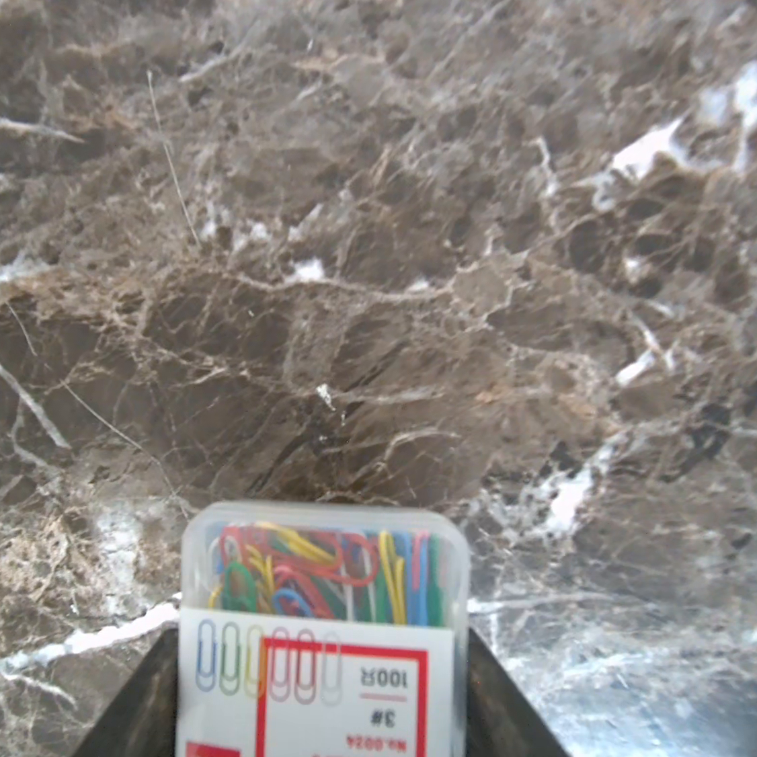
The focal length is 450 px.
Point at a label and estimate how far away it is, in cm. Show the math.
Pixel: (314, 705)
Endpoints: (179, 705), (452, 711)
Apparent size = √((452 − 179)² + (711 − 705)²) = 273 px
Physical size ≈ 4.7 cm
Depth = focal length × physical size / apparent size = 450 × 4.7 / 273 = 7.7 cm
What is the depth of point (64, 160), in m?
0.139
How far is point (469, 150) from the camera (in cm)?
12.7
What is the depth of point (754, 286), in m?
0.120
